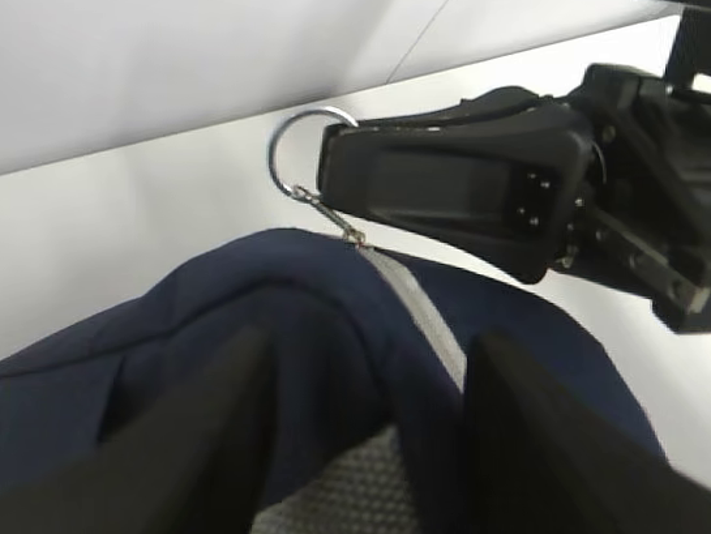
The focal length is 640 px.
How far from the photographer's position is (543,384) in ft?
0.312

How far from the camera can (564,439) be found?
0.264 ft

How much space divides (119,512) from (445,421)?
6.4 centimetres

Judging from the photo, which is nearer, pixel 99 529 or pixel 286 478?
pixel 99 529

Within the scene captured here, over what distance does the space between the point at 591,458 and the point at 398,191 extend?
0.134 meters

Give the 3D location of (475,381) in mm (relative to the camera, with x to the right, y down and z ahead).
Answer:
(19, 18, 104)

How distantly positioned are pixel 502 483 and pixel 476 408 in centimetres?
1.5

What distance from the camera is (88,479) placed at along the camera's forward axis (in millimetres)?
69

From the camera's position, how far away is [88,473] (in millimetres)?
71

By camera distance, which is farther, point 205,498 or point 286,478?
point 286,478

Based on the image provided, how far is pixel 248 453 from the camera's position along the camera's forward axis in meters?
0.091

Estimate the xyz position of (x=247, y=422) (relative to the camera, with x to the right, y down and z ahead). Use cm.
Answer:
(-1.5, 2.1, 9.0)

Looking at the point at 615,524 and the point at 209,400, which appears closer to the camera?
the point at 615,524

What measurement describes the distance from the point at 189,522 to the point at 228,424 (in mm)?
20

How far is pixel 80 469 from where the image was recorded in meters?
0.072

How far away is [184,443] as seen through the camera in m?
0.078

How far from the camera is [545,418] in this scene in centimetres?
8.5

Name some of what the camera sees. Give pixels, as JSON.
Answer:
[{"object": "metal zipper pull ring", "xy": [298, 154]}]
